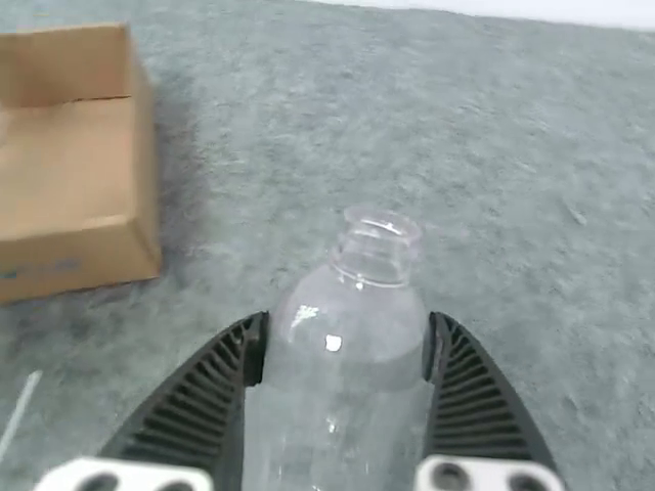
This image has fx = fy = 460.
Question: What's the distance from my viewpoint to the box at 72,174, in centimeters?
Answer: The box at 72,174 sits about 27.7 cm away.

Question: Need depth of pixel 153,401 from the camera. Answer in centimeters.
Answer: Roughly 9.2 cm.

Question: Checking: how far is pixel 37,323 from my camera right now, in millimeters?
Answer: The depth is 227 mm.

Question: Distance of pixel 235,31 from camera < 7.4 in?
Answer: No

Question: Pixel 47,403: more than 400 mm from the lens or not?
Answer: No

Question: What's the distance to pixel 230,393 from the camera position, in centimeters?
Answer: Close to 10.0 cm.

